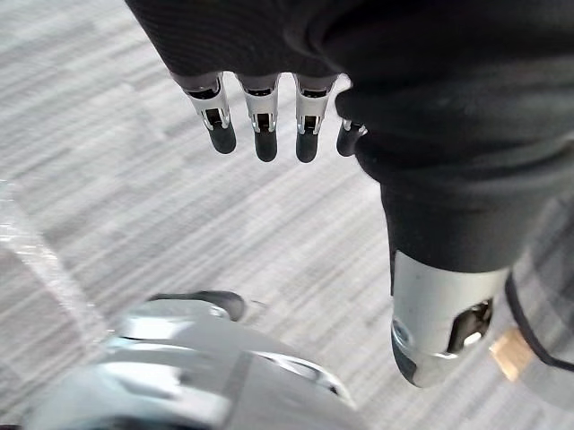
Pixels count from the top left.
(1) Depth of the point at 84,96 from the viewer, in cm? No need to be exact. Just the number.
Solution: 53
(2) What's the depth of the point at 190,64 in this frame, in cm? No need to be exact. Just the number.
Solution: 9
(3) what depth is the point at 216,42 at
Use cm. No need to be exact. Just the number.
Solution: 8
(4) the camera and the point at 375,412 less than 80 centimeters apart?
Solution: yep
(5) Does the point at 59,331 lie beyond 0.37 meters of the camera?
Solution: yep
